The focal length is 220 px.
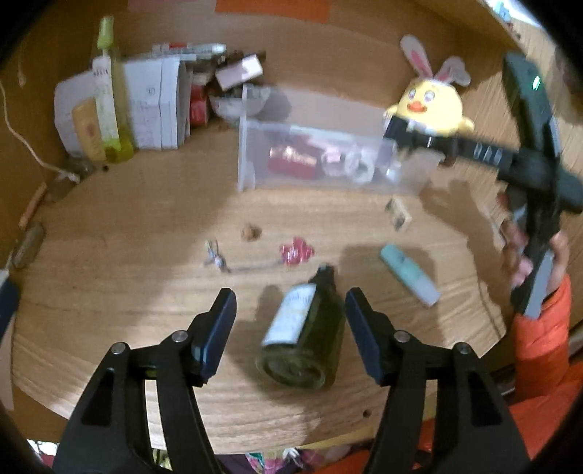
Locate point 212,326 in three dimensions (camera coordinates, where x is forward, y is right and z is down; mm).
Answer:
(79, -31, 35)

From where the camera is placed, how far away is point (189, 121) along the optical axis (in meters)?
0.28

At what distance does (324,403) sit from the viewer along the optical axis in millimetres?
113

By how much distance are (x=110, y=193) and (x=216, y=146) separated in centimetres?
16.2

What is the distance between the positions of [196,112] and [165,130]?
0.07 m

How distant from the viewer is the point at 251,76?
0.29m

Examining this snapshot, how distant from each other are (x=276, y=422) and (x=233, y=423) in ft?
0.09

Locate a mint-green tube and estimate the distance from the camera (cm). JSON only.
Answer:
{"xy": [408, 274], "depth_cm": 17.8}

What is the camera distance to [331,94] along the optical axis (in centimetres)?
40.1

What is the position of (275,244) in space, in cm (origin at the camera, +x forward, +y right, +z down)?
(19.2, -1.4, 0.8)

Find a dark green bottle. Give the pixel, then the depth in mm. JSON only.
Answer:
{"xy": [304, 339], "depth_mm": 95}

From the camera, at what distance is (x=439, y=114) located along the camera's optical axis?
0.31 meters

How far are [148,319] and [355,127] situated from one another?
15.66 inches

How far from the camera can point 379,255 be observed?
0.666 ft

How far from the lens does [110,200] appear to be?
7.59 inches

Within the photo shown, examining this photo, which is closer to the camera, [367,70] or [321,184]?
[321,184]

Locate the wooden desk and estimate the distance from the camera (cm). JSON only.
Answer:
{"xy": [128, 292], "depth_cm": 13.7}

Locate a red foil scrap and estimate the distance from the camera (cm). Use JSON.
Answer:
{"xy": [295, 251], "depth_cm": 19.1}

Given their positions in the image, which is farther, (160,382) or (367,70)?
(367,70)

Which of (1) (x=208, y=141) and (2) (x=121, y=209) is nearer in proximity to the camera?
(2) (x=121, y=209)

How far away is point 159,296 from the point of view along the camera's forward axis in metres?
0.14
